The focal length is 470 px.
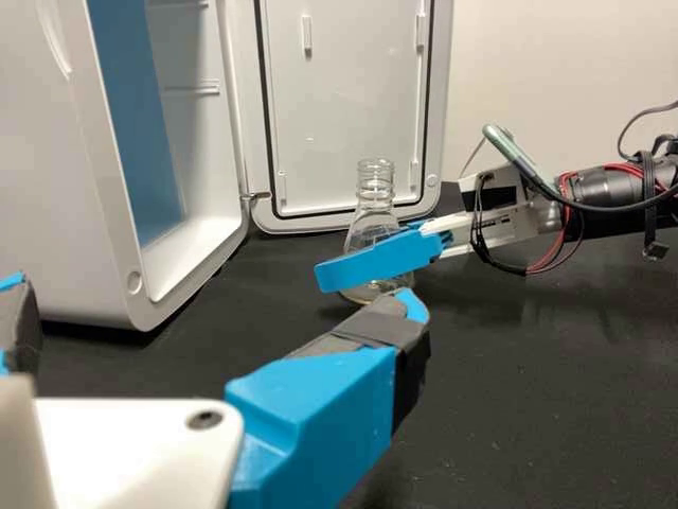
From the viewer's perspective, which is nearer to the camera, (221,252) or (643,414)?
(643,414)

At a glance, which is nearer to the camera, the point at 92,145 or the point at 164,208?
the point at 92,145

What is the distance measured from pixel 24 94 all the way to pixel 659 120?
2.556 feet

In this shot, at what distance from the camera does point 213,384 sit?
0.357 metres

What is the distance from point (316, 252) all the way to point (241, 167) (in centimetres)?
14.0

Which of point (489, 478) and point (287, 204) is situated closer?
point (489, 478)

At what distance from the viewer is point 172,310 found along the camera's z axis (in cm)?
43.6

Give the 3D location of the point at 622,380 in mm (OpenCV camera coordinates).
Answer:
(212, 92, 357)

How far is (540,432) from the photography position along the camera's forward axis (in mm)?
311

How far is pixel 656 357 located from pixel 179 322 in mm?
402

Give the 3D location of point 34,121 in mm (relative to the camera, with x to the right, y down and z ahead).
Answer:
(-201, -90, 320)

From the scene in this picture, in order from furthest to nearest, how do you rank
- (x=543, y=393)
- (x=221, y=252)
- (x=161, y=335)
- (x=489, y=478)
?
1. (x=221, y=252)
2. (x=161, y=335)
3. (x=543, y=393)
4. (x=489, y=478)

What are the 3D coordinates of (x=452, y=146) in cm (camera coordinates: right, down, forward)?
(20.2, -18.9, 82.3)

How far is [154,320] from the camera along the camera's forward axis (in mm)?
408

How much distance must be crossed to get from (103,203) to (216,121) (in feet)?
0.816

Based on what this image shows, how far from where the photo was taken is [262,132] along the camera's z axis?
0.572 meters

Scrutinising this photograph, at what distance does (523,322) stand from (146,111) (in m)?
0.449

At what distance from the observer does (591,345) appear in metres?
0.397

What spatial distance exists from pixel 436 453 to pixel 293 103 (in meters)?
0.431

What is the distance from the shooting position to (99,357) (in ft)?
1.289

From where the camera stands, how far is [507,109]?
0.770 m

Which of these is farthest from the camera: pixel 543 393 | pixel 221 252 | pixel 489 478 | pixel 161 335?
pixel 221 252

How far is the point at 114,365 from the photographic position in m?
0.382
